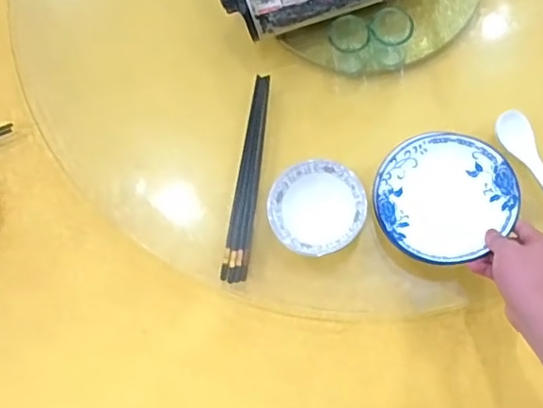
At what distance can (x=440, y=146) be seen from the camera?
66.4 cm

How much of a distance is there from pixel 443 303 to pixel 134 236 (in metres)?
0.393

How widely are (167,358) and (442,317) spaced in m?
0.332

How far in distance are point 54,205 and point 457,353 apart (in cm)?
54.1

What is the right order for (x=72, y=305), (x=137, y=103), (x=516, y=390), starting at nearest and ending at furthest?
(x=516, y=390)
(x=72, y=305)
(x=137, y=103)

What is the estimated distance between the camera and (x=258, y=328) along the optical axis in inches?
27.05

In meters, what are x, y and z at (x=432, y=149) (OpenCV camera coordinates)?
(0.197, -0.067, 0.667)

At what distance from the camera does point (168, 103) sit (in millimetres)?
785

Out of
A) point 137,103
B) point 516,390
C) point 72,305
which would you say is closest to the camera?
point 516,390

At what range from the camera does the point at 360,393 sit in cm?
65.1

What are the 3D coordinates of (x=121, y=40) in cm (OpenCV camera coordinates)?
(-19.8, -22.1, 81.4)

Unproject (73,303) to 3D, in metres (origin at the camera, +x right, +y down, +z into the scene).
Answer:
(-0.232, 0.120, 0.714)

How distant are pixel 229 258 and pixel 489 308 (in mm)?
318

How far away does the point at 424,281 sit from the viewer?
0.664 metres

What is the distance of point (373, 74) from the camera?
0.767 metres

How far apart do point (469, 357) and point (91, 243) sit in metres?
0.485

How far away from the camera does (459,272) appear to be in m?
0.654

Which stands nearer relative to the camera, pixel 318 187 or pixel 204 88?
pixel 318 187

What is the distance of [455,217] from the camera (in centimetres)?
62.9

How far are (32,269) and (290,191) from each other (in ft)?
1.108

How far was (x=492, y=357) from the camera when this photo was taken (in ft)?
2.070

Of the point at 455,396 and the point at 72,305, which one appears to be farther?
the point at 72,305

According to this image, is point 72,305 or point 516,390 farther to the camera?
point 72,305
